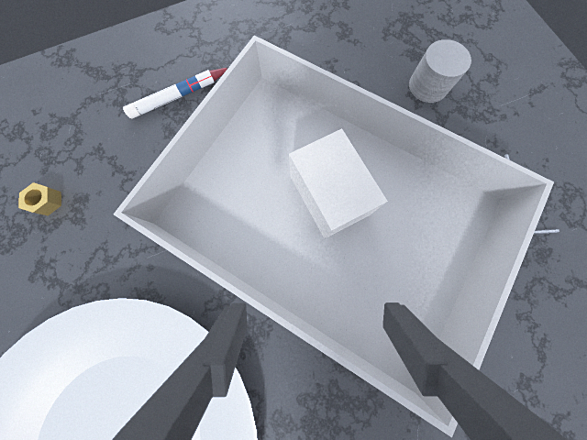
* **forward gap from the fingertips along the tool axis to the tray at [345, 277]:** 0.094 m.
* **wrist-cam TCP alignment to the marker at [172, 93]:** Left by 0.134 m, then up by 0.146 m.
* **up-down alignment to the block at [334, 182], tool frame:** Up by 0.058 m.
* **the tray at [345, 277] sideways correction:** Right by 0.036 m.
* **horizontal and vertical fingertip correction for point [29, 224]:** Left by 0.263 m, then up by 0.017 m.
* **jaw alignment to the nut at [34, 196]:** Left by 0.257 m, then up by 0.043 m.
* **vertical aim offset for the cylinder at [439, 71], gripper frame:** Up by 0.157 m.
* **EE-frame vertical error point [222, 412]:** Down by 0.113 m.
